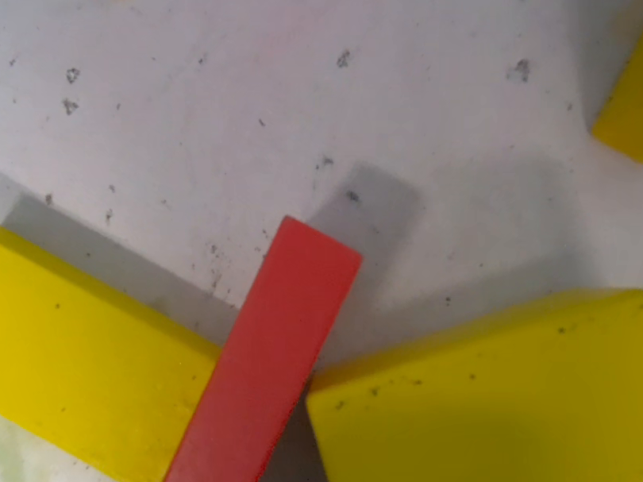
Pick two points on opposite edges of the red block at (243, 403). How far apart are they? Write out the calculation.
True size ≈ 1.5 cm
Opposite edges: (207, 386), (287, 423)
Size in the image = √((287 - 207)² + (423 - 386)²) = 88 px
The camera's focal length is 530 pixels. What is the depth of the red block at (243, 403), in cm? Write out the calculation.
Depth = focal length · true size / size in the image = 530 · 1.5 / 88 = 9.0 cm
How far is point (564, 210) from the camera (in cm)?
11.2
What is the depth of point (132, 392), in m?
0.106
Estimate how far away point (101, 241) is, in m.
0.117
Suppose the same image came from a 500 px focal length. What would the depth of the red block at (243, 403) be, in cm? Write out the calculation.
Depth = focal length · true size / size in the image = 500 · 1.5 / 88 = 8.5 cm
